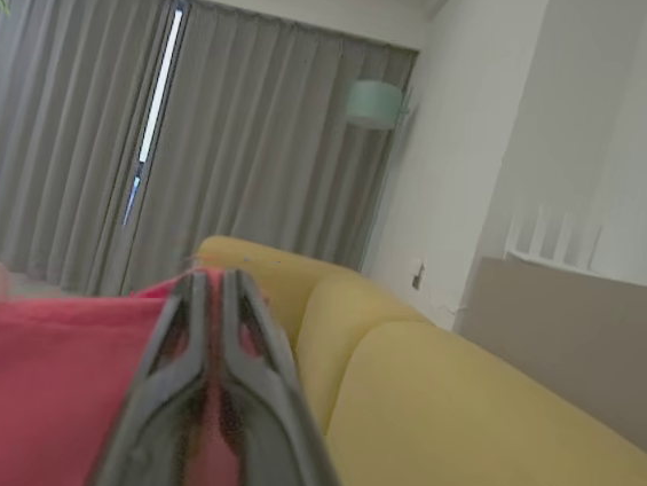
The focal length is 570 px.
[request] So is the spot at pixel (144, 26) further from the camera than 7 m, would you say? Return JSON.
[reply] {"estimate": false}
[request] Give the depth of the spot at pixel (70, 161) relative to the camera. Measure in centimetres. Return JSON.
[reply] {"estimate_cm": 349.3}
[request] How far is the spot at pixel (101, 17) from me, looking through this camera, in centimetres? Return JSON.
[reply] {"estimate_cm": 347.8}
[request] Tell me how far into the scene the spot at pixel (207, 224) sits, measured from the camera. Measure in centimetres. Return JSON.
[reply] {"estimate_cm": 359.3}
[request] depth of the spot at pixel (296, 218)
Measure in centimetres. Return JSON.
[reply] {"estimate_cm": 363.9}
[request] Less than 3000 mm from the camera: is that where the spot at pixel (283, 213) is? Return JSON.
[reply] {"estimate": false}
